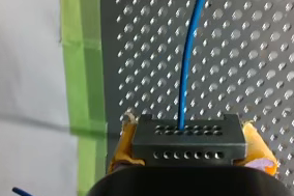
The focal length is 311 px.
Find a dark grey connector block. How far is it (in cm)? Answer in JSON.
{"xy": [188, 146], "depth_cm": 11.6}
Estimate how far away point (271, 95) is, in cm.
33.3
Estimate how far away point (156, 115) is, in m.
0.371
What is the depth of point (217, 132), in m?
0.125
